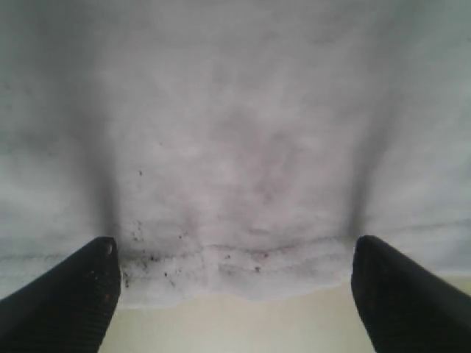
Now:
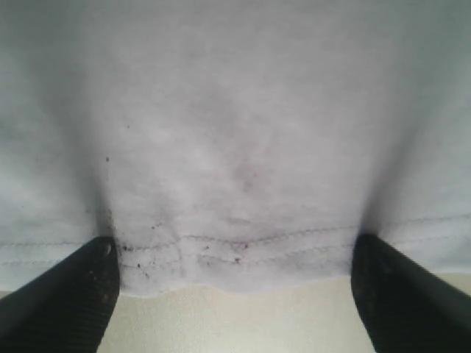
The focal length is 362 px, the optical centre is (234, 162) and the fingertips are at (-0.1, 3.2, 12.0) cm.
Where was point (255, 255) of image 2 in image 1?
[274, 264]
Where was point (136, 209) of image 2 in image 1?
[165, 219]
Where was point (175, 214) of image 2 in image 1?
[200, 224]
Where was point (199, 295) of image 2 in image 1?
[220, 304]
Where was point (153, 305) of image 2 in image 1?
[176, 315]
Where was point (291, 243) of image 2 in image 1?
[306, 251]
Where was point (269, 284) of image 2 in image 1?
[286, 291]
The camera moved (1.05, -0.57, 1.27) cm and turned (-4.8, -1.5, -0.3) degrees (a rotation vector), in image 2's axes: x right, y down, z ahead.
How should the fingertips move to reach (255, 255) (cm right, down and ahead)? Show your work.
Same point in image 1: (274, 264)
Lens distortion: small
Without the rotation = (274, 264) rotated by (4.8, 1.5, 0.3) degrees = (282, 232)
Shift in x = 282 − 255 = 27 px
Pixels from centre = 282 − 234 = 48 px
Depth = (focal length × move right − pixels from centre × move ahead) ÷ shift = (362 × 1.05 − 48 × 1.27) ÷ 27 = (380.1 − 60.96) ÷ 27 = 319.14 ÷ 27 = 11.8 cm
Right of the camera = (x − centre x) × depth ÷ focal length = (255 − 234) × 11.8 ÷ 362 = 0.7 cm
Down from the camera = (y − centre y) × depth ÷ focal length = (255 − 162) × 11.8 ÷ 362 = 3.0 cm
Offset = (right, down, depth) − fingertips = (0.7, 3.0, 11.8) − (-0.1, 3.2, 12.0) = (0.8, -0.2, -0.2) cm
Between the fingers? yes
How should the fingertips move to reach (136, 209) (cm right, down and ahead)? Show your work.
Same point in image 1: (165, 219)
Lens distortion: small
Without the rotation = (165, 219) rotated by (4.8, 1.5, 0.3) degrees = (175, 188)
Shift in x = 175 − 136 = 39 px
Pixels from centre = 175 − 234 = -59 px
Depth = (focal length × move right − pixels from centre × move ahead) ÷ shift = (362 × 1.05 − (-59) × 1.27) ÷ 39 = (380.1 − (-74.93)) ÷ 39 = 455.03 ÷ 39 = 11.7 cm
Right of the camera = (x − centre x) × depth ÷ focal length = (136 − 234) × 11.7 ÷ 362 = -3.2 cm
Down from the camera = (y − centre y) × depth ÷ focal length = (209 − 162) × 11.7 ÷ 362 = 1.5 cm
Offset = (right, down, depth) − fingertips = (-3.2, 1.5, 11.7) − (-0.1, 3.2, 12.0) = (-3.1, -1.7, -0.3) cm
Between the fingers? maybe
